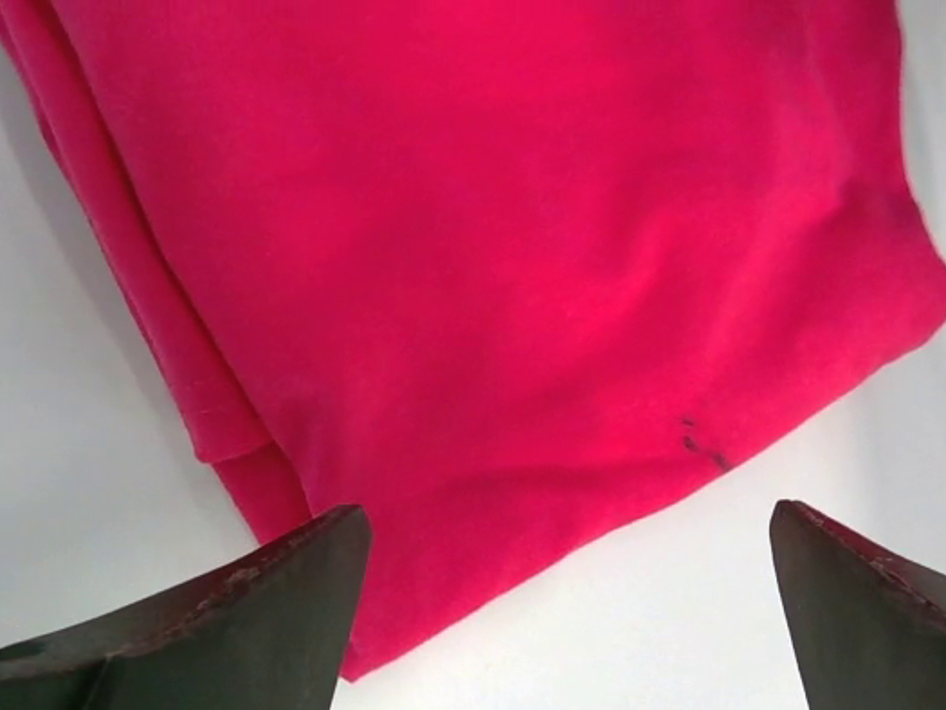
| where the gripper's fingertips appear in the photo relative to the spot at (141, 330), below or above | below |
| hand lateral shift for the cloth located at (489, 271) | left by 1.9 centimeters |
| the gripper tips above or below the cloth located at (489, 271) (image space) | below |
